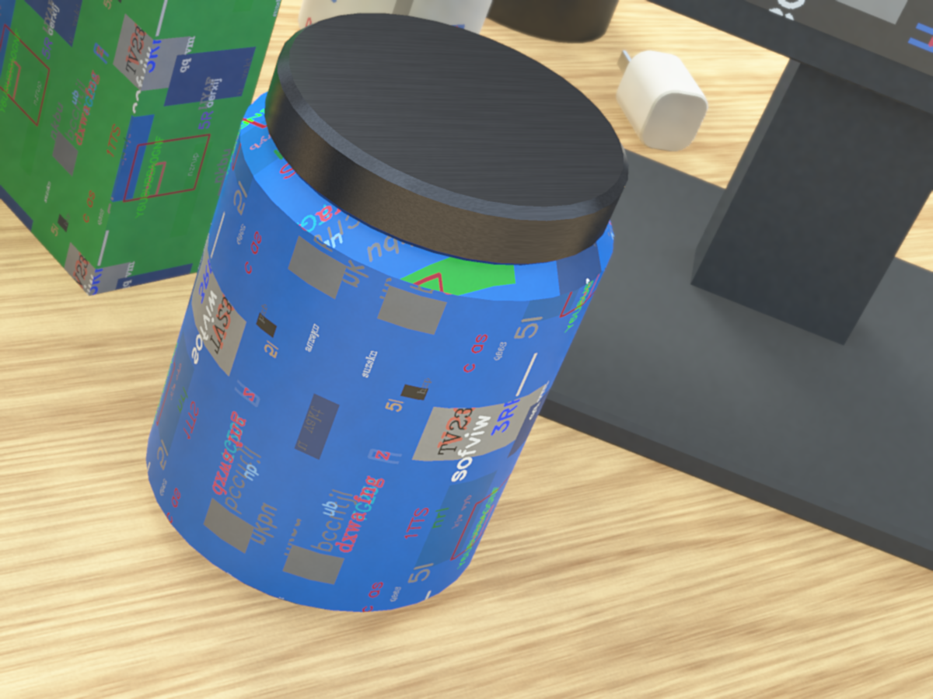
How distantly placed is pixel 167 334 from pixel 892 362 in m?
0.245

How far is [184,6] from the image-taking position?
43.1cm

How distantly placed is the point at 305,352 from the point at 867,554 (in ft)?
0.695

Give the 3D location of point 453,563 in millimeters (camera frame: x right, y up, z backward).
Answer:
(-3, -51, -415)

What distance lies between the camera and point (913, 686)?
461mm

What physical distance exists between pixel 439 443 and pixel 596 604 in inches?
3.57

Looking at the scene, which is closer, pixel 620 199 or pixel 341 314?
pixel 341 314

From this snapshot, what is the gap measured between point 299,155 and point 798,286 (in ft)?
0.839

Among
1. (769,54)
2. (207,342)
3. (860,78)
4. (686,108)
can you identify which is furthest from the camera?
(769,54)

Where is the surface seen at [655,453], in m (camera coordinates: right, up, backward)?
(0.054, -0.030, -0.500)

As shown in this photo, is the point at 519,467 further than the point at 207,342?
Yes

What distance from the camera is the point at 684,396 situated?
517 mm

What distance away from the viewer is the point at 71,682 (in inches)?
14.56

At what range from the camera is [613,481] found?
0.489 metres

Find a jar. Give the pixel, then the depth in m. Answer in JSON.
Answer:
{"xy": [380, 309], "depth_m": 0.354}

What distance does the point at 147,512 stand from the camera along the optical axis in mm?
418

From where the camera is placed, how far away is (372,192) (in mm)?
345

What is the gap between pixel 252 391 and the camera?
0.377m
